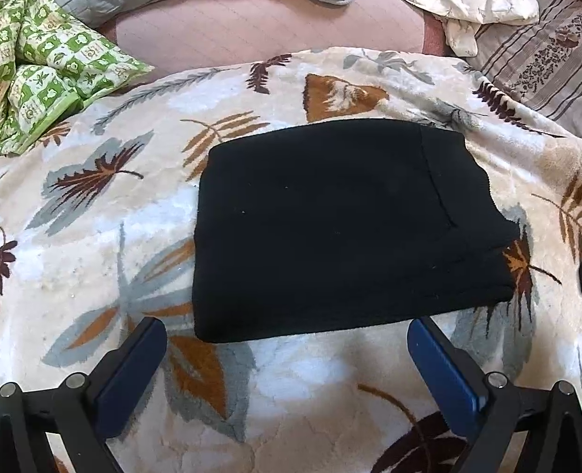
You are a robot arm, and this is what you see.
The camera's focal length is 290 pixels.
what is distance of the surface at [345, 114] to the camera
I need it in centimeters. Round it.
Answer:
30 centimeters
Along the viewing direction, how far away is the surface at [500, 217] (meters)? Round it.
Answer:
0.16 meters
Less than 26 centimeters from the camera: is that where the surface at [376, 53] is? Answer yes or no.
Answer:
No
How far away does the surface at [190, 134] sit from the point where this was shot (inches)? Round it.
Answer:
11 inches
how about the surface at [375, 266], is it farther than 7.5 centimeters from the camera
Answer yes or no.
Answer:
Yes
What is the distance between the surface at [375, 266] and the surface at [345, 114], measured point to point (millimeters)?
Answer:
227 millimeters
